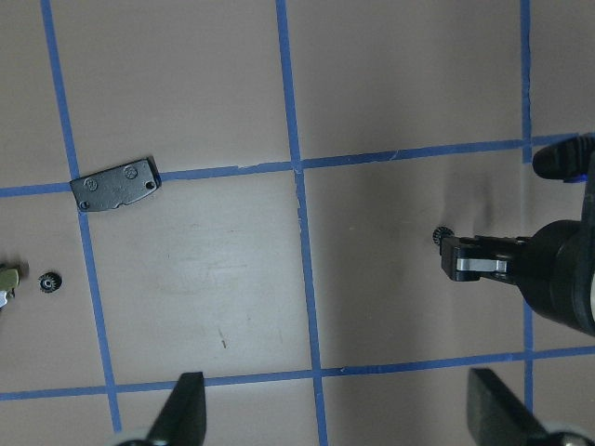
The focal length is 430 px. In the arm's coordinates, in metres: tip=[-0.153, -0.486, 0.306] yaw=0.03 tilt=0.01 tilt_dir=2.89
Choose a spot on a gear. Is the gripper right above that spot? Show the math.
Gear: at (50, 281)
Where the gripper would land: (316, 245)
Error right in the picture ≈ -0.294 m
Error up in the picture ≈ -0.032 m
Picture right, in the arm's axes = (cos(yaw), sin(yaw)) = (cos(0.03), sin(0.03)) = (1.000, 0.030)
Picture up, in the arm's axes = (-sin(yaw), cos(yaw)) = (-0.030, 1.000)
Move = error right * picture right + error up * picture up = -0.294 * (1.000, 0.030) + (-0.032) * (-0.030, 1.000) = (-0.293, -0.041) m
Goal = tip + move = (-0.153, -0.486) + (-0.293, -0.041) = (-0.446, -0.527) m
Length of the move = sqrt((-0.293)^2 + (-0.041)^2) = 0.296 m
Lined up (within 0.02 m)? 0.296 >= 0.02, so no
